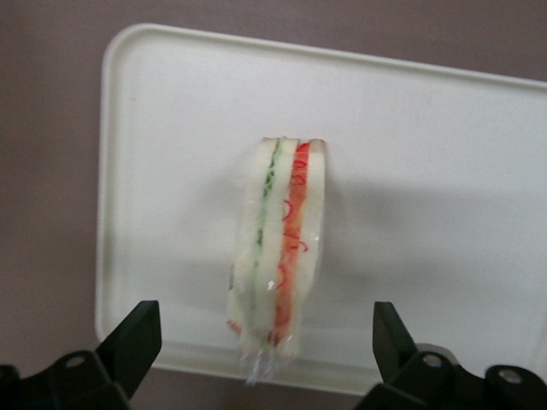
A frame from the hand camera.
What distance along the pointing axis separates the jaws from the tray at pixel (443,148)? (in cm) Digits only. 11.9
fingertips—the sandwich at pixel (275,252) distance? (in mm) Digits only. 49
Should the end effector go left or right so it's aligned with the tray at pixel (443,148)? right
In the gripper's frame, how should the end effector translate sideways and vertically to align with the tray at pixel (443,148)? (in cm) right: 12.3, up: 6.5
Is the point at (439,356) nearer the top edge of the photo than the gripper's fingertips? no
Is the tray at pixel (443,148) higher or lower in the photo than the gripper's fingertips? higher
